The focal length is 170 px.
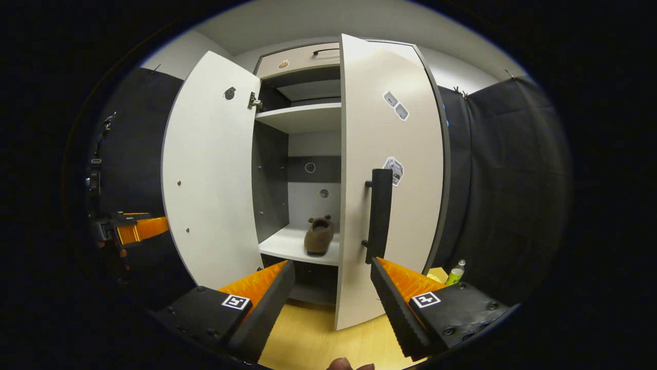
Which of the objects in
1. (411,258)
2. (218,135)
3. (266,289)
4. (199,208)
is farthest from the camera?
(411,258)

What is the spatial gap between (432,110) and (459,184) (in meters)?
0.866

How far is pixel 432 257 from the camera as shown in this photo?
0.330 m

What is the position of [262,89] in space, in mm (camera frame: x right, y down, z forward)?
(-200, -337, 378)

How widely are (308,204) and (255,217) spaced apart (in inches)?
11.11

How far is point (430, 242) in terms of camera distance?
0.326m

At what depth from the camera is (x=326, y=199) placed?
686 millimetres

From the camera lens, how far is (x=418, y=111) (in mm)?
275

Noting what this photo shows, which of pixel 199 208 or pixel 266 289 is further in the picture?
pixel 199 208

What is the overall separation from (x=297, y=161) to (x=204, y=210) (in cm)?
48.5

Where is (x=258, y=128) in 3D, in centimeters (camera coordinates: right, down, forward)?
(-21.0, -20.3, 42.8)

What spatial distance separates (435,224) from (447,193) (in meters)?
0.084

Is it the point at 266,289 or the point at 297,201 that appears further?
the point at 297,201

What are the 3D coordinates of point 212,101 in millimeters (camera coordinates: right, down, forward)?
(-229, -193, 214)

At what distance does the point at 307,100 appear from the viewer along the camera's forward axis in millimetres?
606

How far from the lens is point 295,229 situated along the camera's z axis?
638 mm

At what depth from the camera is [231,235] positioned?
0.319 metres

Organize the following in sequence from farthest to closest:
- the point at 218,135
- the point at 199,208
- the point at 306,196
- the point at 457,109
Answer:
1. the point at 457,109
2. the point at 306,196
3. the point at 218,135
4. the point at 199,208

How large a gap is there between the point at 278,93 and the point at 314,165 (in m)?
0.361

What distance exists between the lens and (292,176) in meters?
0.691

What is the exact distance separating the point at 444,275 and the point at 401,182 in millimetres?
821

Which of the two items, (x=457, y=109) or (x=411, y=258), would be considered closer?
(x=411, y=258)

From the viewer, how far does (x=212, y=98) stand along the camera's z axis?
8.32 inches
